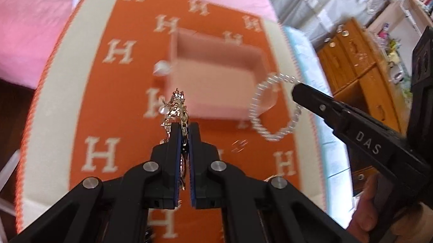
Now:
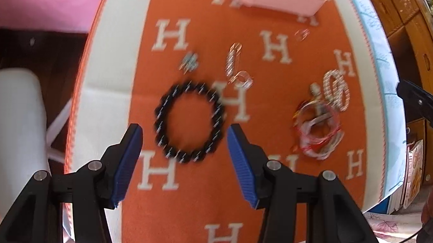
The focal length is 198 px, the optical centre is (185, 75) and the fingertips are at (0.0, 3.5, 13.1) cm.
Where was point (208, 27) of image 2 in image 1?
[138, 147]
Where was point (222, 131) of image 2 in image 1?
out of view
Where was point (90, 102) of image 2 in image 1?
[32, 213]
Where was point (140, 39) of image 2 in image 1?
[71, 156]
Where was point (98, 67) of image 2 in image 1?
[35, 180]
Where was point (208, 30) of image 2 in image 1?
[138, 151]
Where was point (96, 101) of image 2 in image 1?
[37, 213]
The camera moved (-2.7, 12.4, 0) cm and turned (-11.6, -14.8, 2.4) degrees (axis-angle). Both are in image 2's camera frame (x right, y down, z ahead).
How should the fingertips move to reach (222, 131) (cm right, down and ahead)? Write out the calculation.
In image 1: out of view, so can't triangulate
Estimated depth: about 23.8 cm
Right of the camera: about 4.6 cm
Down from the camera: about 7.0 cm
Offset = (right, down, depth) - fingertips = (4.6, 7.0, 23.8) - (0.0, 3.5, 13.1) = (4.6, 3.5, 10.7) cm
Between the fingers? no
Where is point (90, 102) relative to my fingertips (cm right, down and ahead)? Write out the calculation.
In image 1: (32, 213)
Lens distortion: too large to triangulate
Estimated depth: about 24.7 cm
Right of the camera: about -13.0 cm
Down from the camera: about 3.7 cm
Offset = (right, down, depth) - fingertips = (-13.0, 3.7, 24.7) - (0.0, 3.5, 13.1) = (-13.0, 0.2, 11.6) cm
Between the fingers? no
